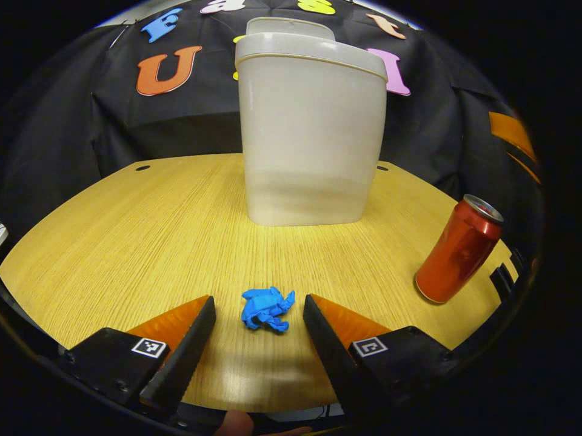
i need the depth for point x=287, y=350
approx. 4.6 inches
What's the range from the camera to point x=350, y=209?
approx. 10.8 inches
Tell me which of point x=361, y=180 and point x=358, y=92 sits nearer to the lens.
point x=358, y=92
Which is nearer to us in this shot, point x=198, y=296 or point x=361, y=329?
point x=361, y=329
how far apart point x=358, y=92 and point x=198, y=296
approx. 11.9 inches
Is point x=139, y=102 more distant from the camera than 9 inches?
yes
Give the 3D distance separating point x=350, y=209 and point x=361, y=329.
approx. 8.1 inches
